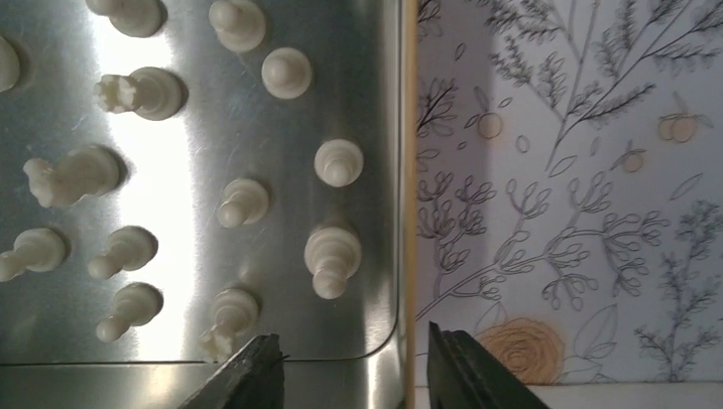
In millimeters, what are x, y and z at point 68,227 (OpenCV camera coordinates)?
(-104, 8, 151)

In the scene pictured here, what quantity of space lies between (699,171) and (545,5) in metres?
0.08

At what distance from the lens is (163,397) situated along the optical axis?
163mm

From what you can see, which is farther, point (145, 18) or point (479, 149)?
point (479, 149)

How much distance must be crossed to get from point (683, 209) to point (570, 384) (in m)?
0.08

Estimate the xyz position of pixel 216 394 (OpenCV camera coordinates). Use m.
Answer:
(-0.021, 0.027, 0.061)

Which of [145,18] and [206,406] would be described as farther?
[145,18]

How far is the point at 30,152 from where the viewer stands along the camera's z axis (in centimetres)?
14.4

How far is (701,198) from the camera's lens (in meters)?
0.16

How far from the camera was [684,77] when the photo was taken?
14.9cm

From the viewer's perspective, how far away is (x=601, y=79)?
149 mm

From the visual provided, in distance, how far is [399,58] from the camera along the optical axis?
0.461 feet

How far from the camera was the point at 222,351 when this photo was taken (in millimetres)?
136

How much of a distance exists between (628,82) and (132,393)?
8.37 inches

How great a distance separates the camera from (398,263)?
157 mm

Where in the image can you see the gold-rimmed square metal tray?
(403, 161)

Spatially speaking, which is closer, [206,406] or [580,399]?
[206,406]

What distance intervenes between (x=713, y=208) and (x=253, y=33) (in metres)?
0.17
